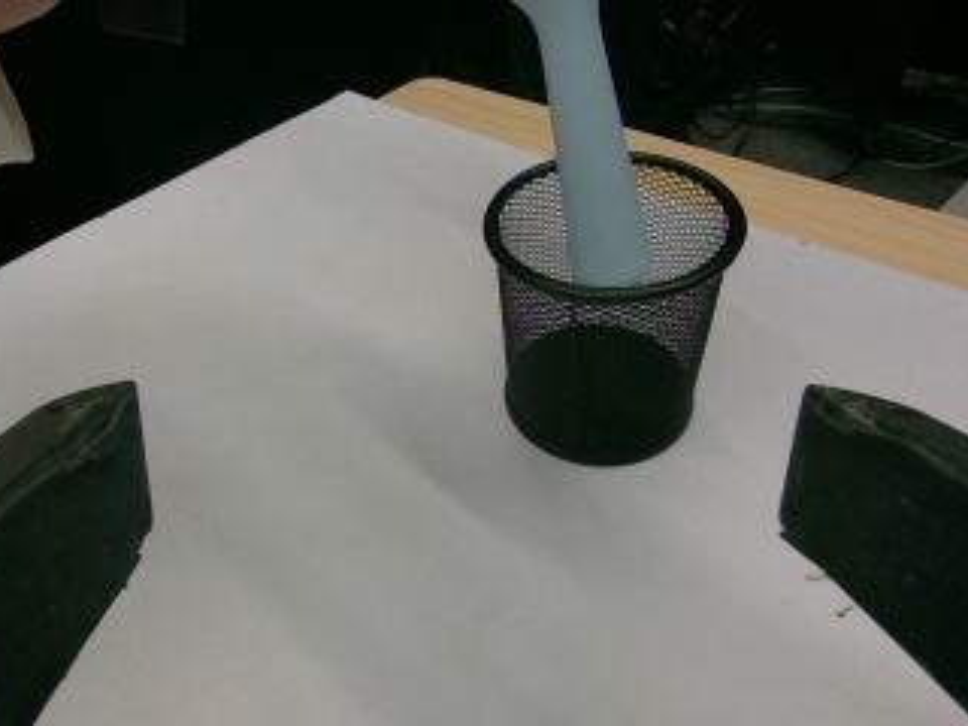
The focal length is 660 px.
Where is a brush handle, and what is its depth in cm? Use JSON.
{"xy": [612, 258], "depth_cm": 23.5}
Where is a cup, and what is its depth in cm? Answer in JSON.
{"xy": [603, 343], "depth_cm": 22.7}
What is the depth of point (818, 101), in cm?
165.1
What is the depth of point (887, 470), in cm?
6.9
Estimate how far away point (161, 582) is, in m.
0.27
